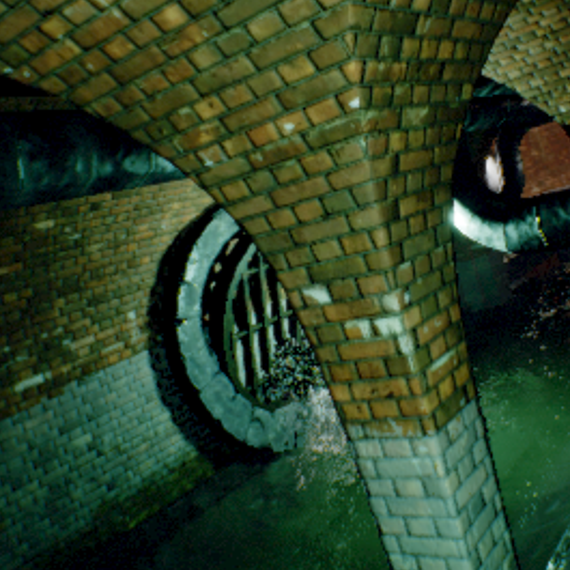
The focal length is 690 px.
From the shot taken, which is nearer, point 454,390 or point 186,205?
point 454,390

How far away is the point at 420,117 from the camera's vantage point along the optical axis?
2805 mm

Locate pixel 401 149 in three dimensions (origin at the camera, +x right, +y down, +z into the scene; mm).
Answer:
(484, -562, 2742)

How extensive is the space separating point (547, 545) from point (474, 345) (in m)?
7.19

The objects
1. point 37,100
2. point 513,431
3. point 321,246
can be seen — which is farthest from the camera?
point 513,431

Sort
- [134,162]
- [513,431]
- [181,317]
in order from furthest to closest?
[513,431] > [181,317] > [134,162]

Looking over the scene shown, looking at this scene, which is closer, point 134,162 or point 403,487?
point 403,487

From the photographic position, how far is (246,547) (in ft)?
24.8

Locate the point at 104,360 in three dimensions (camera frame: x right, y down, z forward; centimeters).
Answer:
(-183, 74, 763)

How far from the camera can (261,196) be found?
2958mm

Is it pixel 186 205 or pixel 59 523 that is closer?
pixel 59 523

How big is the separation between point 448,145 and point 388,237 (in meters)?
0.65

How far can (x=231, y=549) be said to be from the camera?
7.58 meters

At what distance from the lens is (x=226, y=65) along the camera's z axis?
8.38 feet

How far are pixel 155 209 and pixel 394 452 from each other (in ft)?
17.8

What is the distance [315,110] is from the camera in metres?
2.54

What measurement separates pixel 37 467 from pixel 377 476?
15.6ft

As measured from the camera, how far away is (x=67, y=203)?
274 inches

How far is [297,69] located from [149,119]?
31.5 inches

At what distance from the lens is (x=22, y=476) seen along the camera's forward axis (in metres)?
6.91

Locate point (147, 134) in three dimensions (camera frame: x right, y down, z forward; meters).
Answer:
(-0.58, -0.66, 3.02)

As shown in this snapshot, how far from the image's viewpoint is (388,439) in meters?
3.08

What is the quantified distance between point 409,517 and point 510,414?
6.60m
